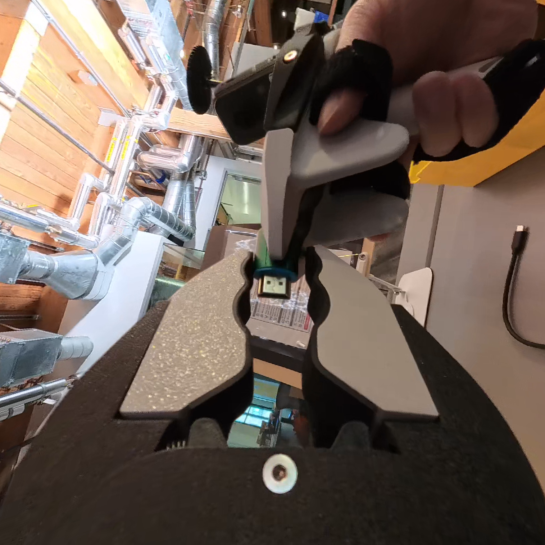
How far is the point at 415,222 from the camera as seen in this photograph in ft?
2.257

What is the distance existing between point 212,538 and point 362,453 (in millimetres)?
27

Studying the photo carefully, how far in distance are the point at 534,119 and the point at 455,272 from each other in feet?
0.789

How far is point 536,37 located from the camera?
1.122 feet

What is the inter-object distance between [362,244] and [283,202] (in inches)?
18.37

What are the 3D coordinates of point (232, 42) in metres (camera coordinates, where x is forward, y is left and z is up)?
(4.954, 0.670, 3.946)

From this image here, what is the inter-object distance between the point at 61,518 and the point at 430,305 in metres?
0.572

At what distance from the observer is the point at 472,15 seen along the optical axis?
0.128 meters

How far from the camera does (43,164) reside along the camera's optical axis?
9.050 feet

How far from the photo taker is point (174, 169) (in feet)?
11.189

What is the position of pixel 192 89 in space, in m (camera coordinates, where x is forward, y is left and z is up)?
(1.928, 0.520, 1.215)

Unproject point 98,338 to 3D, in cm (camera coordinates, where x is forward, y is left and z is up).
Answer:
(294.8, 170.8, -64.4)

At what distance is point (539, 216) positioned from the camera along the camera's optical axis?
31.5cm

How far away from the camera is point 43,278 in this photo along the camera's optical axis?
7.729 ft

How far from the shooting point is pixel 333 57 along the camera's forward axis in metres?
0.119

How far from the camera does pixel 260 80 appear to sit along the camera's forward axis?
19.8 cm
